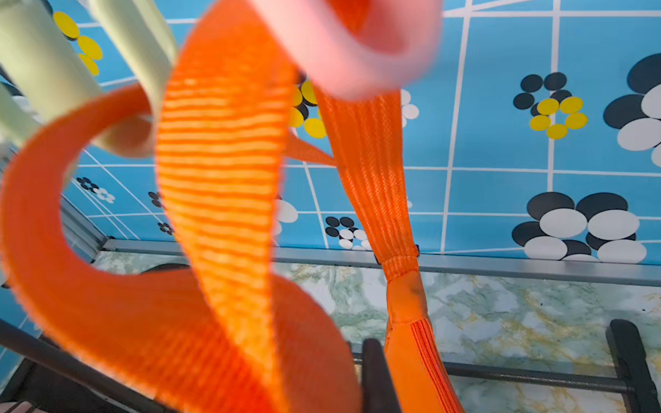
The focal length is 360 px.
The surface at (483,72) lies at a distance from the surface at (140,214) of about 66.9 centimetres.
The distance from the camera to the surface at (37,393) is 62.9 centimetres.
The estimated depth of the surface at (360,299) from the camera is 56.6 centimetres.
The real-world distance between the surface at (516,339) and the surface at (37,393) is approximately 71.9 centimetres.
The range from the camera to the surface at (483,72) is 35.8 centimetres.
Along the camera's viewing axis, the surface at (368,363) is 8.7 centimetres out.
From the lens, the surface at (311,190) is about 57.0 centimetres away.
